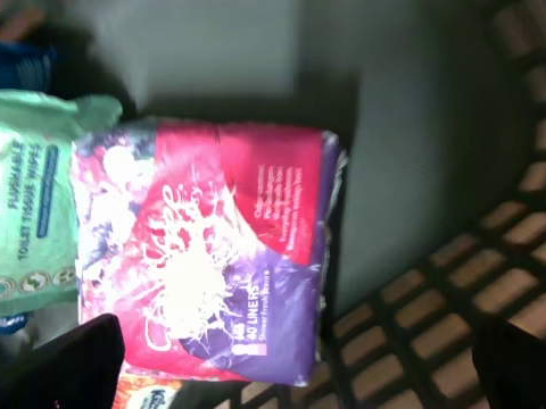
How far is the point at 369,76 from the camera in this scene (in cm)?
21.6

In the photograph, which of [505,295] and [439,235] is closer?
[505,295]

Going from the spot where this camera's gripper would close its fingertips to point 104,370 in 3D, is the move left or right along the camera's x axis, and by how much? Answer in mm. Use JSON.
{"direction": "left", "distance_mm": 48}

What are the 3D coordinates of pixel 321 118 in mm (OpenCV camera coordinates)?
(29, -51, 220)

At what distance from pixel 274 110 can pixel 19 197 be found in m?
0.137

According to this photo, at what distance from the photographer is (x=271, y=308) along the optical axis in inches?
7.11

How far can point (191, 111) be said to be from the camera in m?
0.219

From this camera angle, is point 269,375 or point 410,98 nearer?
point 269,375

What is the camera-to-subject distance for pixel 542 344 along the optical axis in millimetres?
72

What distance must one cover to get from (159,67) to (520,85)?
21.1 centimetres

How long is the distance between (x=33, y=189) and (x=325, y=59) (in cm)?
16.7

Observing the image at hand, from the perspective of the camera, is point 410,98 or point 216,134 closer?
point 216,134

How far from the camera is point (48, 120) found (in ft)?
0.608

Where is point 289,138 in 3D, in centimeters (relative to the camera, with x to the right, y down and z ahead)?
(0.8, -3.0, 16.9)

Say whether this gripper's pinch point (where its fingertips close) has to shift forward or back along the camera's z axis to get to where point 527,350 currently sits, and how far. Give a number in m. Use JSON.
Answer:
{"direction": "back", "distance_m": 0.023}

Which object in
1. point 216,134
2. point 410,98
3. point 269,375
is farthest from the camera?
point 410,98

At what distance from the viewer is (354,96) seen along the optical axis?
218mm

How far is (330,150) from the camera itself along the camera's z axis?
170 millimetres

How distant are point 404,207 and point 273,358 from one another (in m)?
0.122

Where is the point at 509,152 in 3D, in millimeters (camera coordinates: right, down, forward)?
(147, -32, 221)

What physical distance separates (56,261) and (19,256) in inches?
0.64

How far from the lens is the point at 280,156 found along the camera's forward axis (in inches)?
6.62

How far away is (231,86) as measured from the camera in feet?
0.706

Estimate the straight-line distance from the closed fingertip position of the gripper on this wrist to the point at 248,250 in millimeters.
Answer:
81

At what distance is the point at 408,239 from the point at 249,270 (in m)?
0.115

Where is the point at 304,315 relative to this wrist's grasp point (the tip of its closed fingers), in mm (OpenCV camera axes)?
(11, 21, 88)

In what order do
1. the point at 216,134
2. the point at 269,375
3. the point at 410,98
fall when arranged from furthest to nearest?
the point at 410,98 → the point at 269,375 → the point at 216,134
